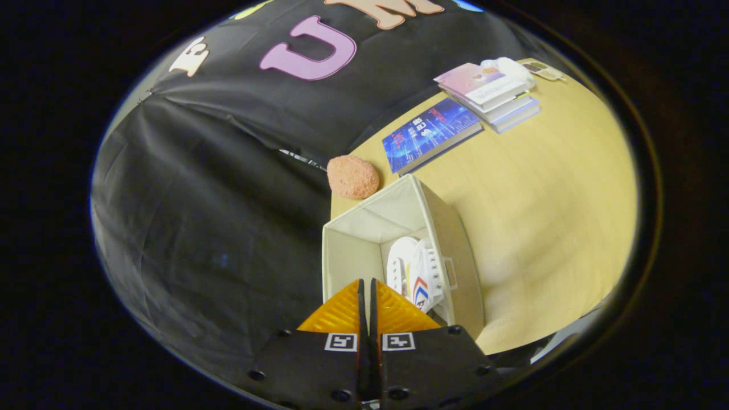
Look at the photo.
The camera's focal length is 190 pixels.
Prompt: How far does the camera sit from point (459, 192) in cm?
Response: 35.3

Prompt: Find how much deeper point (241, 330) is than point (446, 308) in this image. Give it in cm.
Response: 25.2

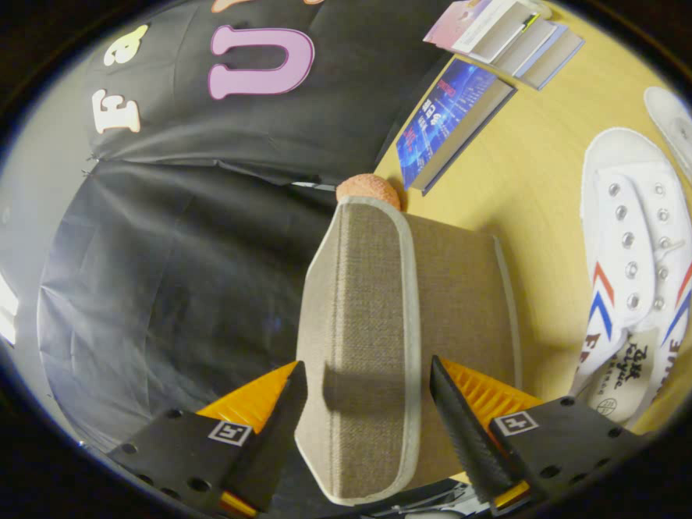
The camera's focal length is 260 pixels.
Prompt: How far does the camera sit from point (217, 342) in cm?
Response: 61.7

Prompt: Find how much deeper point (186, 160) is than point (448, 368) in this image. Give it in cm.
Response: 67.3

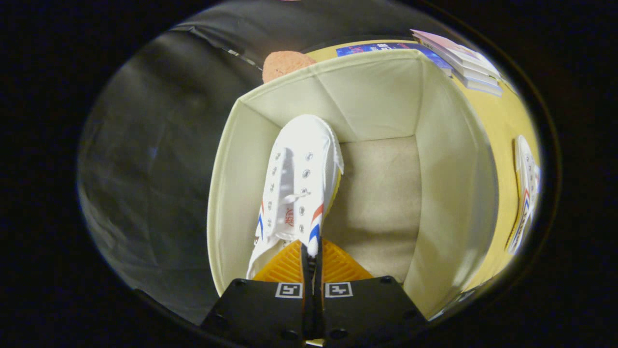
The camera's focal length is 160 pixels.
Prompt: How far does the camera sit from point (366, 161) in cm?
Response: 24.0

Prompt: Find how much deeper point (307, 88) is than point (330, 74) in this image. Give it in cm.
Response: 2.0

